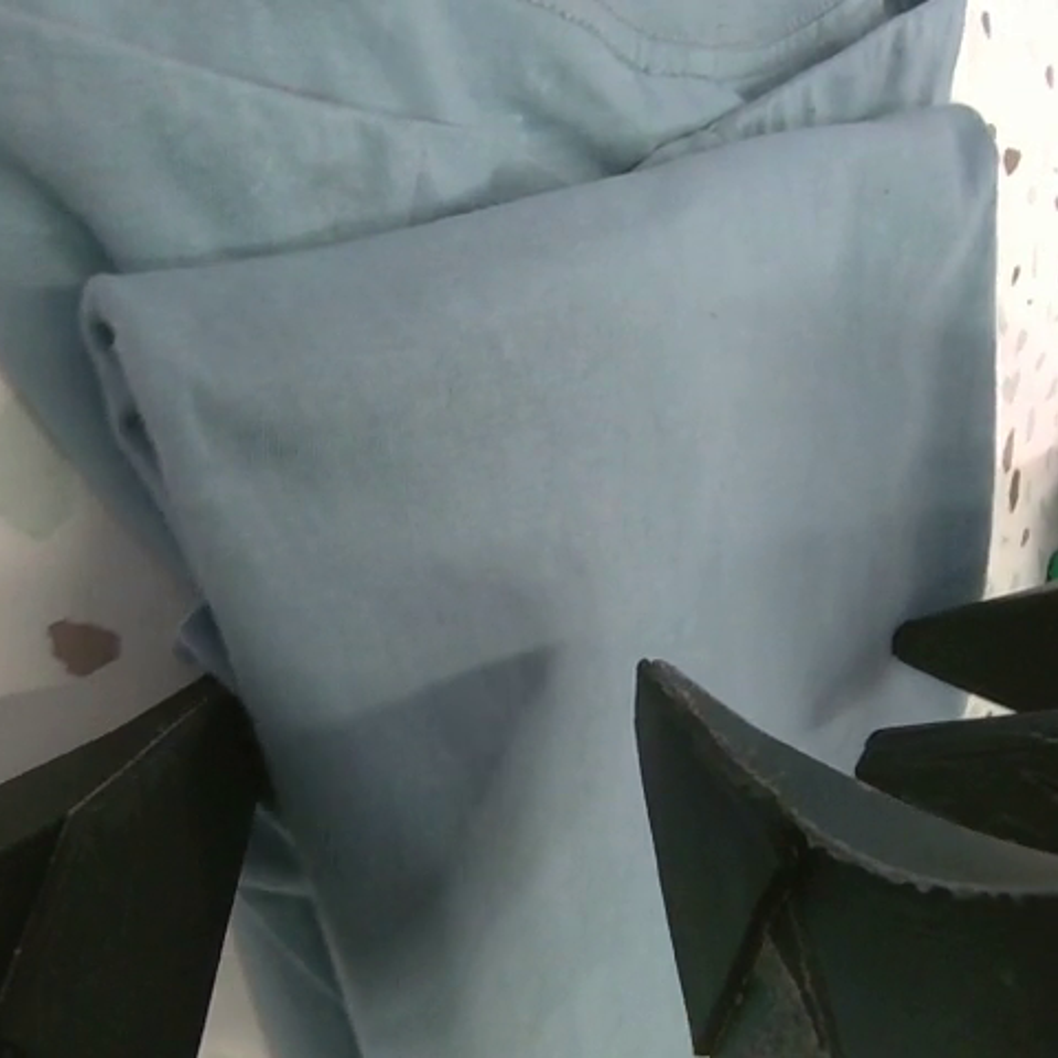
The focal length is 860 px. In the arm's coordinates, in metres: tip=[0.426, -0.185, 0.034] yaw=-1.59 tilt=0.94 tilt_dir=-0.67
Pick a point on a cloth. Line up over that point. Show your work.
Cloth: pixel (477, 461)
Going straight down, the gripper lands at: (447, 678)
Gap right in the image ≈ 0.001 m
Gap up in the image ≈ 0.038 m
Image right, in the arm's axes = (cos(yaw), sin(yaw)) = (cos(-1.59), sin(-1.59)) = (-0.019, -1.000)
Image up, in the arm's axes = (-sin(yaw), cos(yaw)) = (1.000, -0.019)
Move = gap right × image right + gap up × image up = 0.001 × (-0.019, -1.000) + 0.038 × (1.000, -0.019) = (0.038, -0.002) m
Target = tip + move = (0.426, -0.185) + (0.038, -0.002) = (0.464, -0.187) m
Distance to move = √(0.038² + (-0.002)²) = 0.038 m
Lined up before the move (within 0.02 m)? 0.038 ≥ 0.02, so no
